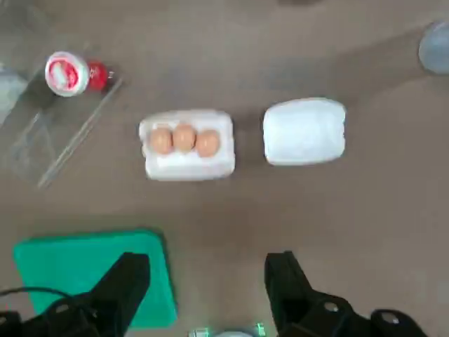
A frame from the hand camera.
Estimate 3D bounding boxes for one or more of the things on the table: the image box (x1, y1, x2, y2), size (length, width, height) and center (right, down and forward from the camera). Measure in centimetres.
white egg carton: [263, 98, 346, 166]; [14.4, 12.0, 3.5]; [14.6, -6.7, 50.6] cm
white egg carton: [138, 110, 235, 181]; [17.5, 13.1, 2.6]; [-7.0, -4.3, 52.2] cm

